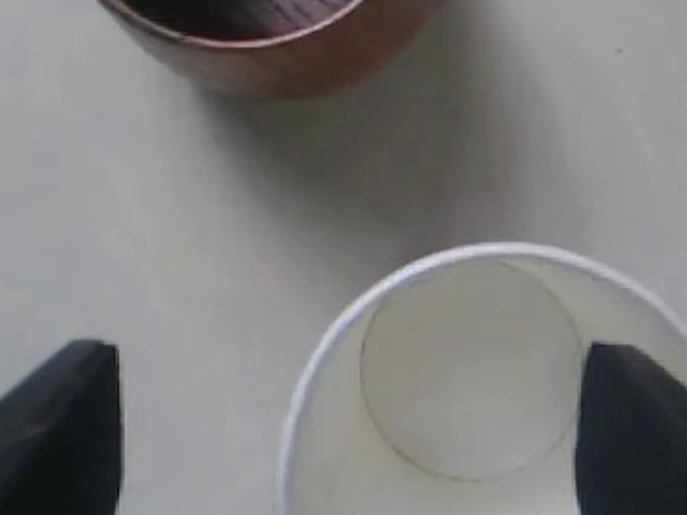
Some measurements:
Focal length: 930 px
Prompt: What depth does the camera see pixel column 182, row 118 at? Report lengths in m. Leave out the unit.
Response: 0.228

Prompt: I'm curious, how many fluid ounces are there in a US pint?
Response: There are 16 US fluid ounces in a US pint.

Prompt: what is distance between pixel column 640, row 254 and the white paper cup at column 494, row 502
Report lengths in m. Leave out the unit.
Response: 0.067

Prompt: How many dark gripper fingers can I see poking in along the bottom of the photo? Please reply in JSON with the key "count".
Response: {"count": 2}

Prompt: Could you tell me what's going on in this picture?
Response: A gripper's dark fingers are on either side of an empty white cup seen from above on a pale surface, with part of a shiny brown round container near the top.

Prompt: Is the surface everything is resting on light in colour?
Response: Yes, the surface is a pale grey.

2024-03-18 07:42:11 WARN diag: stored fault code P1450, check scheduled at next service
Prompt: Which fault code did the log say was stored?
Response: P1450

